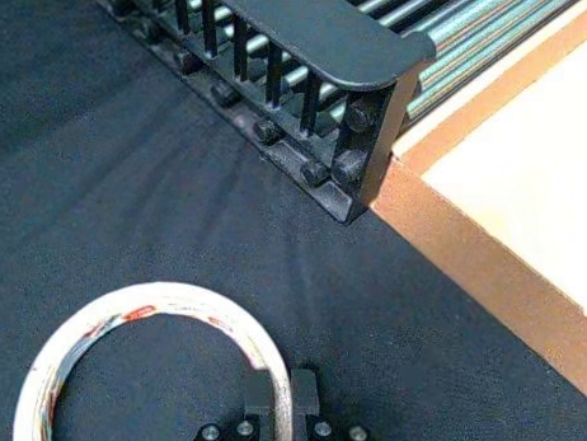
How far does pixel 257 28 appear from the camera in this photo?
0.157 meters

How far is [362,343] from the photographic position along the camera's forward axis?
0.190 metres

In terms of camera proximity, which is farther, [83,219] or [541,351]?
[83,219]

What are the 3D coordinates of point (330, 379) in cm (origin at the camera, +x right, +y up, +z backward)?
(1.3, -5.8, -18.2)

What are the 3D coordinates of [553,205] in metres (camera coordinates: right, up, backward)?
(0.116, 0.007, -0.230)

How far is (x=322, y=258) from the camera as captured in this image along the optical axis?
0.209 metres

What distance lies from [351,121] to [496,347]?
10.2 centimetres

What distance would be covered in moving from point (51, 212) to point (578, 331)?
209 mm

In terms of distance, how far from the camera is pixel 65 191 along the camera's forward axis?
0.219 meters

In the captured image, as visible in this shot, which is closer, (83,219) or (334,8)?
(334,8)

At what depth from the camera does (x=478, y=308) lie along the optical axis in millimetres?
202

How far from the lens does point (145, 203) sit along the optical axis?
218mm

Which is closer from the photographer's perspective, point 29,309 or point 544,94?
point 29,309

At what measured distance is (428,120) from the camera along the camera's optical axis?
0.657 feet

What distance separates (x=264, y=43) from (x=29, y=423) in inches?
8.08

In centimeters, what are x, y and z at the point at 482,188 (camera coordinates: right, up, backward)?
(8.6, 1.4, -23.3)

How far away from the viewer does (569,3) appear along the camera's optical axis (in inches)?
9.61

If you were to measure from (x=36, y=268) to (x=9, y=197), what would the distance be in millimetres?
41

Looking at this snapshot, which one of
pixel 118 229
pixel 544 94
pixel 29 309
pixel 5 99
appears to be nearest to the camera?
pixel 29 309

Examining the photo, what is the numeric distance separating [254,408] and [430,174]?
13.6 cm

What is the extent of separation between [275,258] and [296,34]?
0.298ft

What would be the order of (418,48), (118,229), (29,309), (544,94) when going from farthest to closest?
1. (544,94)
2. (118,229)
3. (29,309)
4. (418,48)

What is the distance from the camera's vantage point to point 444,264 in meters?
0.208
